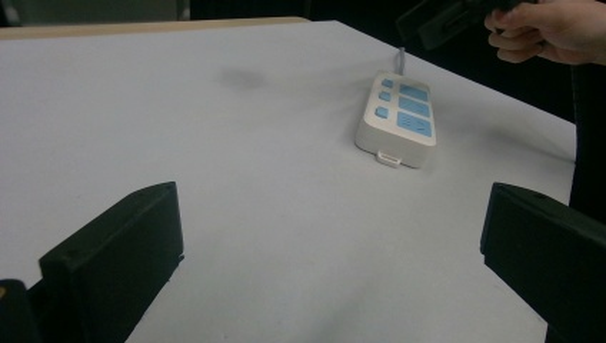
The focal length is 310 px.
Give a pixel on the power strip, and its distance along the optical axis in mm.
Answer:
(396, 126), 293 mm

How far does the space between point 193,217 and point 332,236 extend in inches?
3.66

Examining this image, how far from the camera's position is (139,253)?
6.7 cm

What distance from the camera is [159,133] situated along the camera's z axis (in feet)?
0.851

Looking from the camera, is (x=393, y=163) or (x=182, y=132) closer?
(x=182, y=132)

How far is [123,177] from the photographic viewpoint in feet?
0.704

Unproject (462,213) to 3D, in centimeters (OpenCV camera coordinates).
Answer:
(13.5, 3.5, 26.2)

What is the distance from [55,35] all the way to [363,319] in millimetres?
454

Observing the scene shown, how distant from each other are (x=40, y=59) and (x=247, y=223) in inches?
11.41

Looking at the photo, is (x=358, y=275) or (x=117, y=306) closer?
(x=117, y=306)

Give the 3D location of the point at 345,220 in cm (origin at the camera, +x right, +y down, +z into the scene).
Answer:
(3.1, 3.6, 22.7)

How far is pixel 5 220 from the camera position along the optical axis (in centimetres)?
17.3

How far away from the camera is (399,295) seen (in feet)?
0.620

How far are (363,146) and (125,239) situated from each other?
25.7 centimetres

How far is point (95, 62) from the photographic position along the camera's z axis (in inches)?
12.86

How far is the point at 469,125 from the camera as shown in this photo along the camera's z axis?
1.332ft

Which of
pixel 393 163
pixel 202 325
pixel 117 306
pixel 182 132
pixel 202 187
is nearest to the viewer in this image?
pixel 117 306

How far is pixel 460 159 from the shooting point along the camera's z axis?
33.2 centimetres
